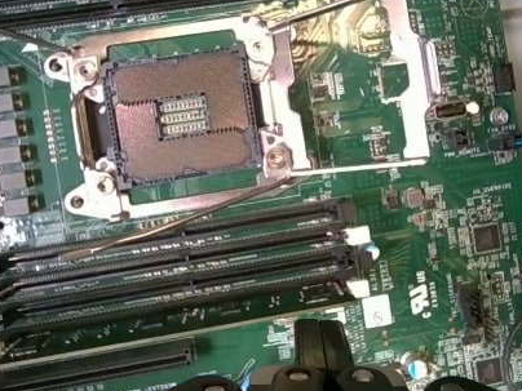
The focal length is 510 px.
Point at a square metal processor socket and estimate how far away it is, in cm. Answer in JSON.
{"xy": [182, 118], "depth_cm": 21.2}
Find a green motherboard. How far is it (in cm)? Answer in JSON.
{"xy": [446, 207], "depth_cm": 22.3}
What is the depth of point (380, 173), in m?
0.221
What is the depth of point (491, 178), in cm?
22.5
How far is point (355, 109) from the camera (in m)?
0.220
